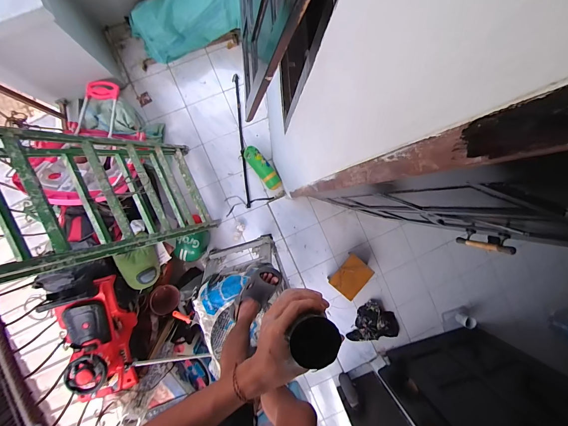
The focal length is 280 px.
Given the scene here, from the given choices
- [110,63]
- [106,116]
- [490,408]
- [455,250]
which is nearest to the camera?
[490,408]

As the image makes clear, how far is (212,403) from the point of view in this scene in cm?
36.7

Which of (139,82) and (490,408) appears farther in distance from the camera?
(139,82)

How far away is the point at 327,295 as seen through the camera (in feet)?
6.92

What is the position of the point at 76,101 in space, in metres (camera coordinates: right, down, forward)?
(-1.376, -0.740, 1.875)

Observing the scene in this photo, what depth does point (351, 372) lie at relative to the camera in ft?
6.95

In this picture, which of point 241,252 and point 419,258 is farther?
point 419,258

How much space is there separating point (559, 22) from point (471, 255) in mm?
2402

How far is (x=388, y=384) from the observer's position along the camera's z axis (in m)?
1.88

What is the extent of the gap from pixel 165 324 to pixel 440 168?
5.971ft

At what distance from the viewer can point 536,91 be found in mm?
242

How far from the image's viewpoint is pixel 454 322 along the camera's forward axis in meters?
2.15

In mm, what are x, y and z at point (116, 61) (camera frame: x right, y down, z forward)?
(-1204, -1089, 2026)

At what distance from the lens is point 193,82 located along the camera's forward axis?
2.11 metres

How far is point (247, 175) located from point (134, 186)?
91.2 cm

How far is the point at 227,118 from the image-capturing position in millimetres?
2141

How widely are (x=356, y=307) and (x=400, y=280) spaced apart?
42.9 centimetres

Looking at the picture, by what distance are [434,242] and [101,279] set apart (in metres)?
2.29

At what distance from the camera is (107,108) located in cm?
177.6

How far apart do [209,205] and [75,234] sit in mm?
823

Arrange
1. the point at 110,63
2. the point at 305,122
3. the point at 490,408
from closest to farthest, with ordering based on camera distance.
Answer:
the point at 305,122, the point at 490,408, the point at 110,63

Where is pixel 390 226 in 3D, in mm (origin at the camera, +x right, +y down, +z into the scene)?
(830, 107, 2202)
